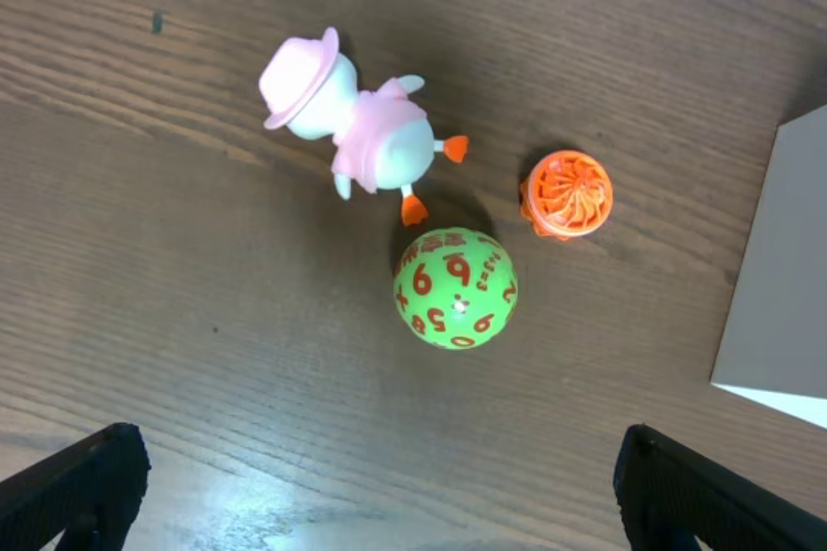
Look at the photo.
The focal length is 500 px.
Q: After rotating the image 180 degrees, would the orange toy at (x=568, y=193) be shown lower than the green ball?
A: yes
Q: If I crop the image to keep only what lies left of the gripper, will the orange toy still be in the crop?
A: no
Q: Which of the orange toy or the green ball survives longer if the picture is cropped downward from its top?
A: the green ball
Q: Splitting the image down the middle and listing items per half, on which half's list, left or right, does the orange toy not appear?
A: left
